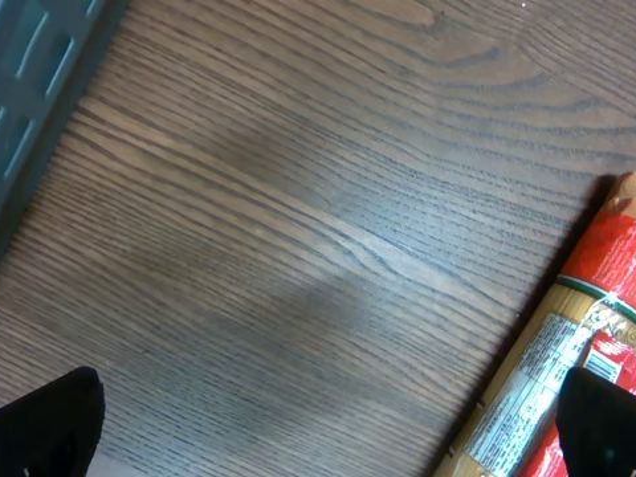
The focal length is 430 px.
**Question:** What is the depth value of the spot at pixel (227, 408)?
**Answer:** 22.1 centimeters.

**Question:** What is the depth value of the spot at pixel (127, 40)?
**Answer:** 21.8 centimeters.

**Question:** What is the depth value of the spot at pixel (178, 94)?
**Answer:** 21.9 centimeters.

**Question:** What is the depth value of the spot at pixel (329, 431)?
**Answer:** 22.4 centimeters.

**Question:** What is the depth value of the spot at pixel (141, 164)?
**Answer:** 21.8 centimeters.

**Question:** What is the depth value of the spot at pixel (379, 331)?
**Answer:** 22.5 centimeters.

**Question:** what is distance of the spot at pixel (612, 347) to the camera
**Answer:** 19.6 centimeters.

